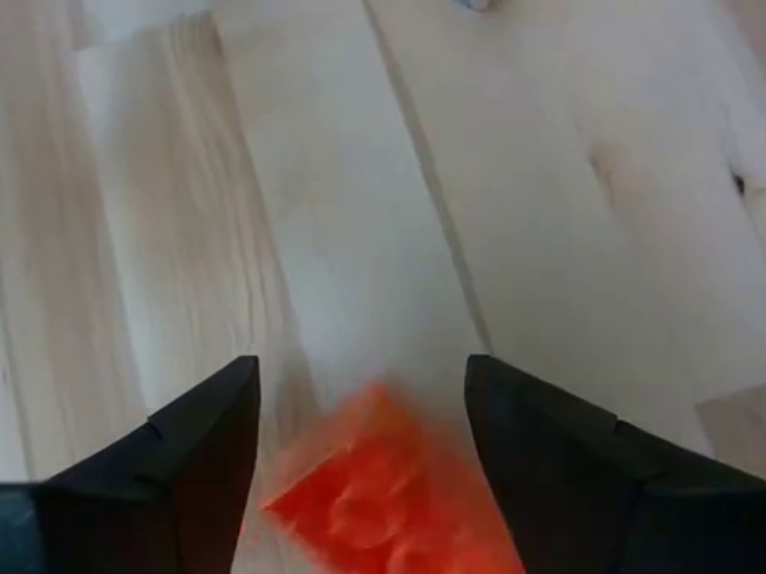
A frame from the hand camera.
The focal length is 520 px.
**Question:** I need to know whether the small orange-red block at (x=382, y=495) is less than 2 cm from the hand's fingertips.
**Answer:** No

